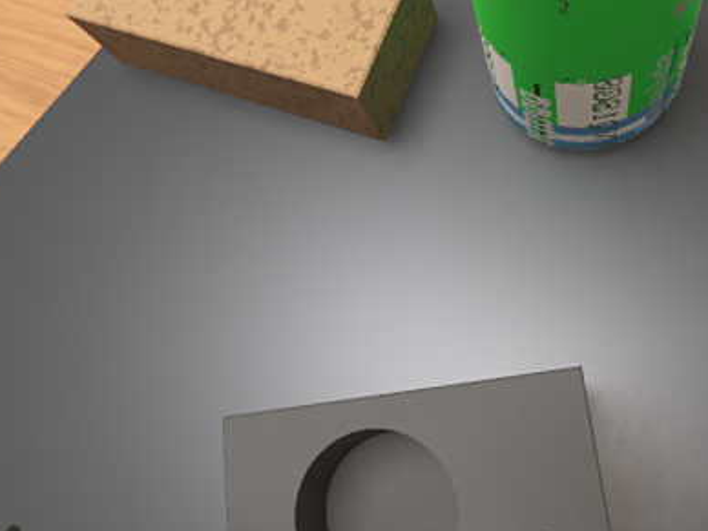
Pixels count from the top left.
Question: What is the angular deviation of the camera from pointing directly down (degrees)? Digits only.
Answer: 23

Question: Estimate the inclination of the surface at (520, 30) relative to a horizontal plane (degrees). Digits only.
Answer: 90

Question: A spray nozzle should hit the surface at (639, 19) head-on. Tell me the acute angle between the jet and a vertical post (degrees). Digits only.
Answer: 90

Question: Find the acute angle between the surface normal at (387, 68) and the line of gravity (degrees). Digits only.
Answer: 90

